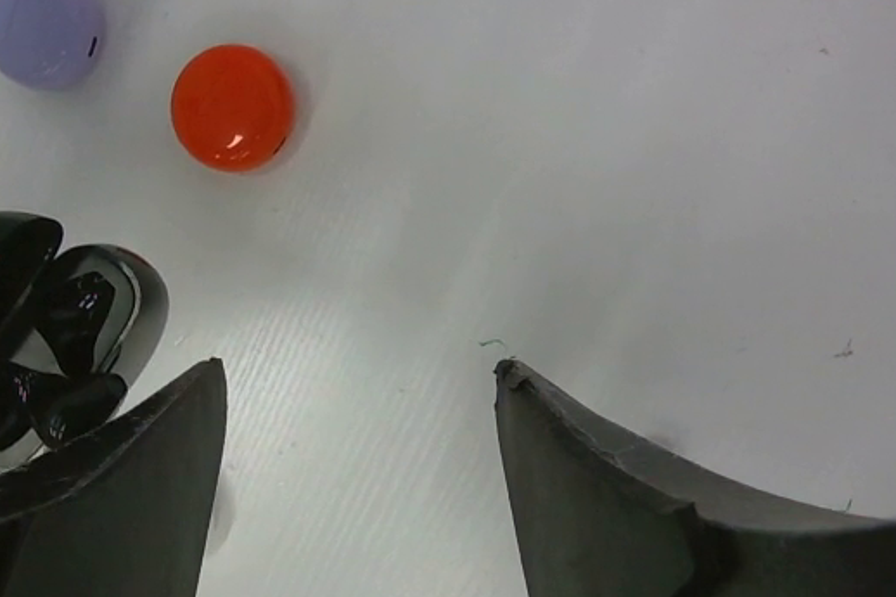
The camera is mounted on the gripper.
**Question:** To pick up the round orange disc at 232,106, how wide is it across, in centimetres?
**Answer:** I'd estimate 4.8 cm.

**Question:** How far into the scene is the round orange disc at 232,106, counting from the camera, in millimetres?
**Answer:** 259 mm.

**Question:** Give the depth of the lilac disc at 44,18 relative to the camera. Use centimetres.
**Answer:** The lilac disc at 44,18 sits about 27.4 cm away.

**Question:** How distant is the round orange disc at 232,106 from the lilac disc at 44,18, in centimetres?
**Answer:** 9.2 cm or so.

